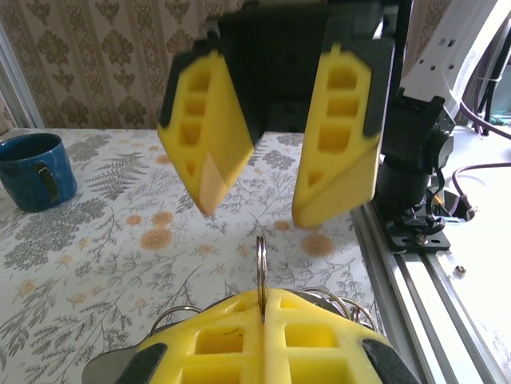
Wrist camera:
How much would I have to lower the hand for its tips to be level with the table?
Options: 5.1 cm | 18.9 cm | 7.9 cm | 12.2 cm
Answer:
18.9 cm
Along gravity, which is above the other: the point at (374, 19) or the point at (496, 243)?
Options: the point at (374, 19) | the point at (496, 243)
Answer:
the point at (374, 19)
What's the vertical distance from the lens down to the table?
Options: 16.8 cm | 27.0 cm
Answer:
27.0 cm
